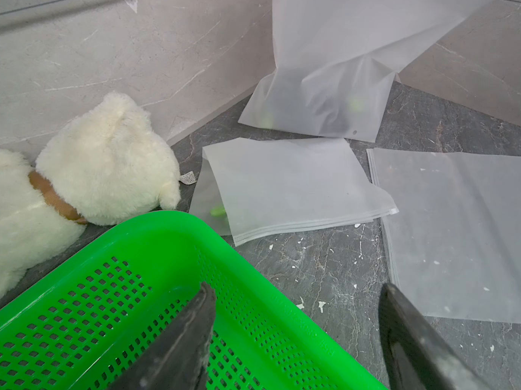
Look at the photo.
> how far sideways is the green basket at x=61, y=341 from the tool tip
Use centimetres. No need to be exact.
Looks like 21 centimeters to the left.
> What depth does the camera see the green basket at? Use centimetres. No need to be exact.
Roughly 22 centimeters.
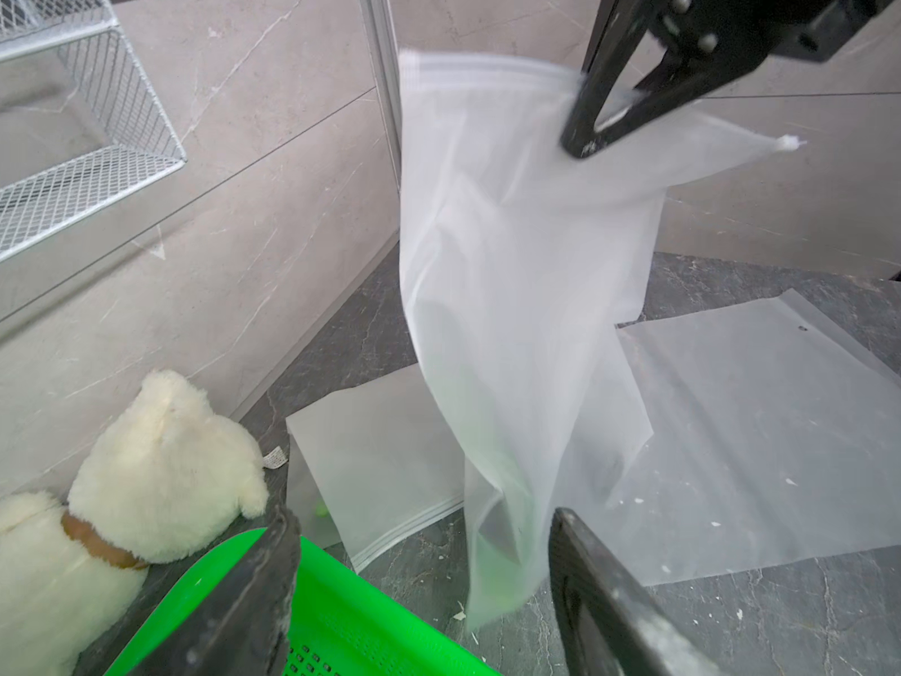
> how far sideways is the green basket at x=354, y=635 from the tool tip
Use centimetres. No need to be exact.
Looks like 5 centimeters to the left.
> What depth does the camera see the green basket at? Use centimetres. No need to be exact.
Roughly 26 centimeters.
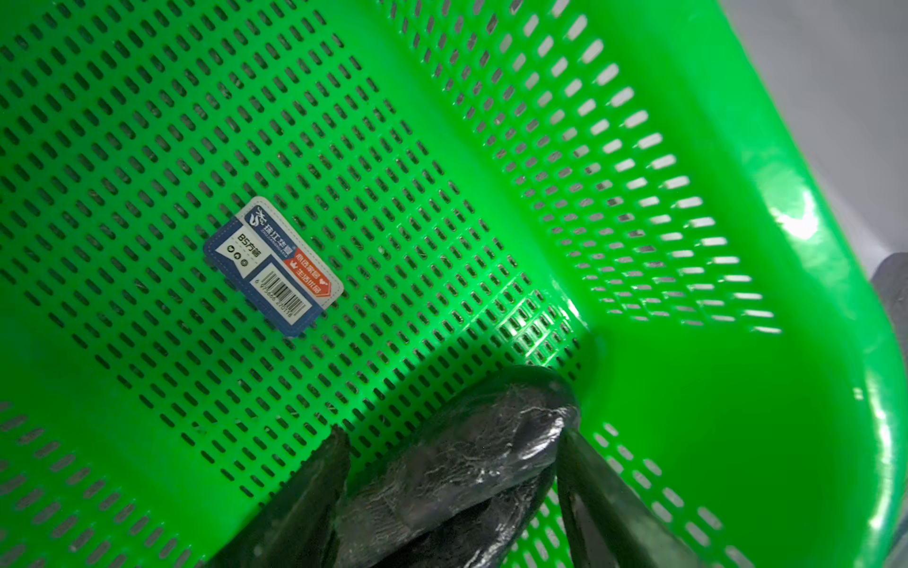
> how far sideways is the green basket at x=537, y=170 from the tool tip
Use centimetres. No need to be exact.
Looks like 4 centimeters to the right.
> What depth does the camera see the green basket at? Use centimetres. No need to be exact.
Roughly 14 centimeters.
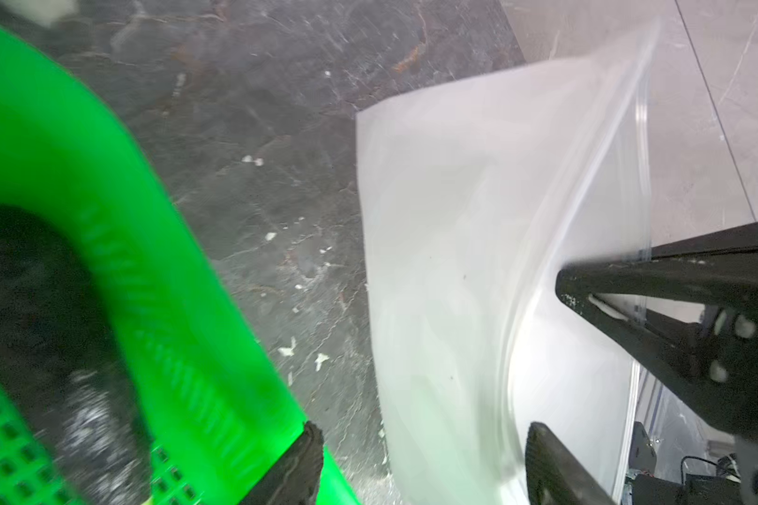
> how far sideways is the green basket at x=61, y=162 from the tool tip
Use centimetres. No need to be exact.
Looks like 13 centimeters to the left.
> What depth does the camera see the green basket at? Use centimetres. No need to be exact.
Roughly 11 centimeters.
